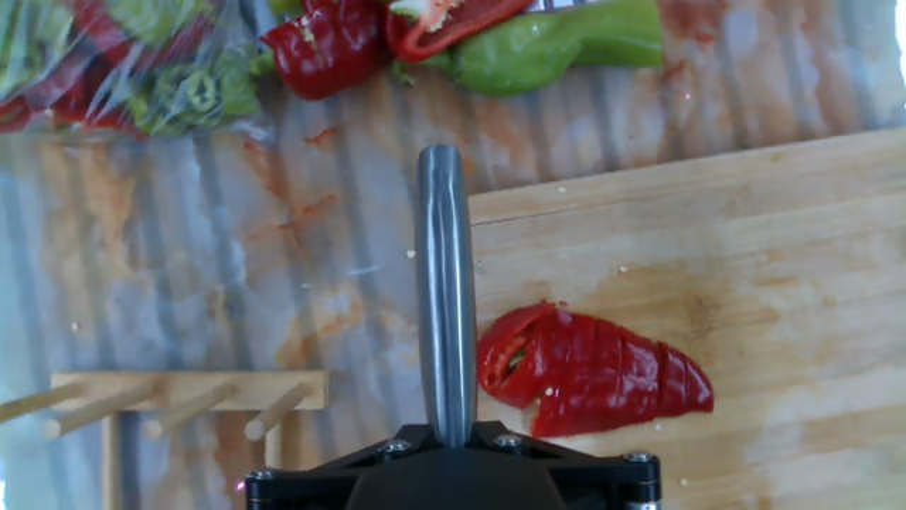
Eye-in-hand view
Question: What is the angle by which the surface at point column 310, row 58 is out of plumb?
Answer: Approx. 57 degrees.

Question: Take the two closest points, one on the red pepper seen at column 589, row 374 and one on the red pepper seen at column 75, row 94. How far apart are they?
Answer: Approx. 0.22m.

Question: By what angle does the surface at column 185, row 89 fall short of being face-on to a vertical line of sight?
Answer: Approx. 13 degrees.

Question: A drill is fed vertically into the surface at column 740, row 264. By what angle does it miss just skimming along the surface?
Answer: Approx. 90 degrees.

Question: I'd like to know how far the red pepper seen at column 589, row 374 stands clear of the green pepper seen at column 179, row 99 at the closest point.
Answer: Approx. 0.19m.

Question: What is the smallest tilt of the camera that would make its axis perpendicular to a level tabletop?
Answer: Approx. 2 degrees.

